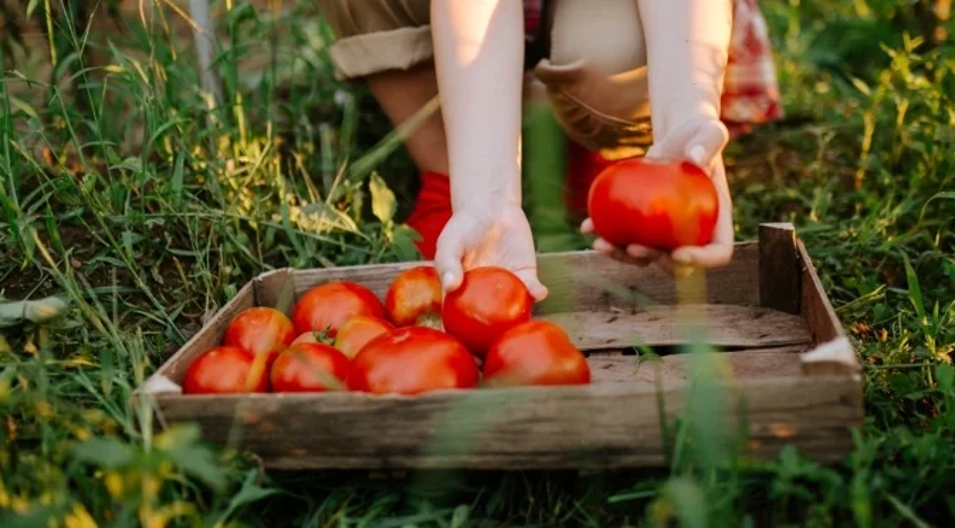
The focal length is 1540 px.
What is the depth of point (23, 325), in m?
1.182
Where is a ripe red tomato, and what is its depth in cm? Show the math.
Pixel: (653, 205)
Edges: (588, 200), (718, 207)
Span in pixels = √((718 − 588)² + (207 − 200)²) = 130 px
Real span ≈ 9.6 cm
Depth = focal length × real span / span in pixels = 1540 × 9.6 / 130 = 113.7 cm
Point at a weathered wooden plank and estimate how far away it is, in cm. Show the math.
Pixel: (511, 427)
Edges: (170, 422), (857, 416)
Span in pixels = √((857 − 170)² + (422 − 416)²) = 687 px
Real span ≈ 46.9 cm
Depth = focal length × real span / span in pixels = 1540 × 46.9 / 687 = 105.1 cm
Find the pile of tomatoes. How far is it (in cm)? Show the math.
Pixel: (393, 339)
Edges: (186, 371), (564, 331)
Span in pixels = √((564 − 186)² + (371 − 331)²) = 380 px
Real span ≈ 28.5 cm
Depth = focal length × real span / span in pixels = 1540 × 28.5 / 380 = 115.5 cm
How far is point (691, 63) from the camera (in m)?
1.216
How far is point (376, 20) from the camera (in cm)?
152.1
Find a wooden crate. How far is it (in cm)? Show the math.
Pixel: (578, 418)
Edges: (163, 418), (850, 344)
Span in pixels = √((850 − 163)² + (418 − 344)²) = 691 px
Real span ≈ 48.1 cm
Depth = focal length × real span / span in pixels = 1540 × 48.1 / 691 = 107.2 cm
